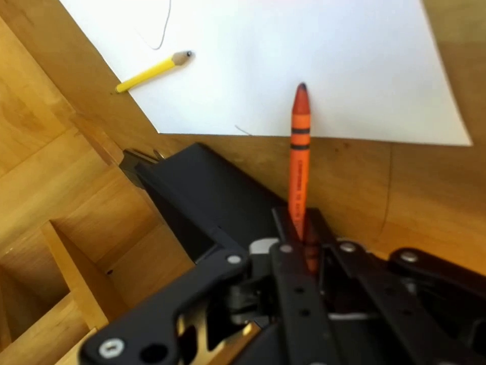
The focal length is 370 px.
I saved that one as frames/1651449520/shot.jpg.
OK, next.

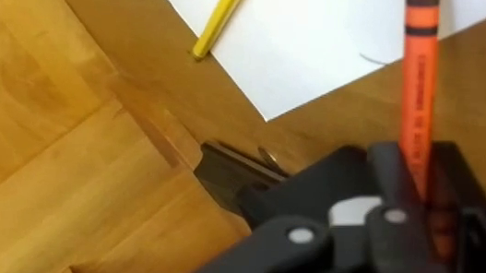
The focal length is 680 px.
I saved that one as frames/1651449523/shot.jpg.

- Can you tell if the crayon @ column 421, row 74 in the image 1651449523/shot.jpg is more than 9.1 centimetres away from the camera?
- Yes.
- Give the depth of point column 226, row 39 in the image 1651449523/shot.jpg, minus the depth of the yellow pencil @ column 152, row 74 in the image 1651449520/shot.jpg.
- 7.8 centimetres.
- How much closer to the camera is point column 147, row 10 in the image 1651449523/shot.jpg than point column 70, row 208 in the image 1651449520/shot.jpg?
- 15.6 centimetres.
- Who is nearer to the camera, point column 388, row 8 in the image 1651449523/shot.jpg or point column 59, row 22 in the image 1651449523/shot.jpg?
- Point column 388, row 8 in the image 1651449523/shot.jpg.
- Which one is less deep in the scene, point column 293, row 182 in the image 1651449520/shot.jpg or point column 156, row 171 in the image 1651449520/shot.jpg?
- Point column 293, row 182 in the image 1651449520/shot.jpg.
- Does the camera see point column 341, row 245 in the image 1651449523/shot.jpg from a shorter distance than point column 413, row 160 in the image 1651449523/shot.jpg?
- Yes.
